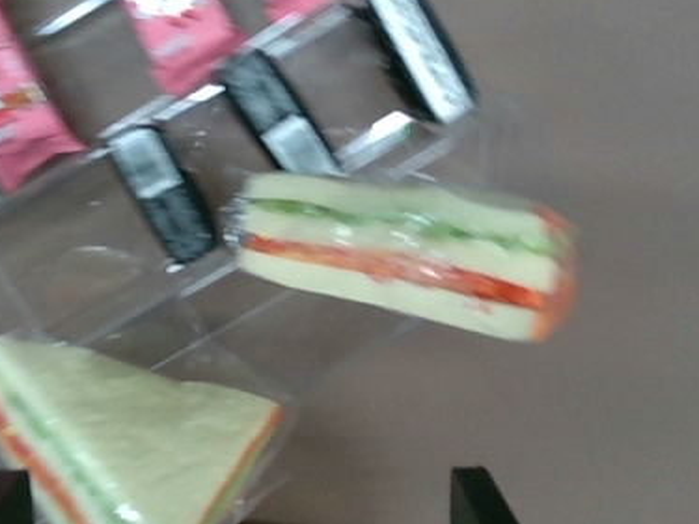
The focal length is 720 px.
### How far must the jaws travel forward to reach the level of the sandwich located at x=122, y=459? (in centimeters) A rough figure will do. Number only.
14

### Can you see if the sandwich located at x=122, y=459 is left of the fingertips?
Yes

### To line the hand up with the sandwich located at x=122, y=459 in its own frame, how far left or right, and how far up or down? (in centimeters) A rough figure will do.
left by 6 and down by 6

